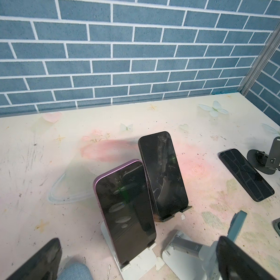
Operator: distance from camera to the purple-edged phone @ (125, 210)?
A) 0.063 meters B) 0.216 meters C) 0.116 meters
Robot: B)
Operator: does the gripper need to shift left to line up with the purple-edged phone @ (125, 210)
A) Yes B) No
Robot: A)
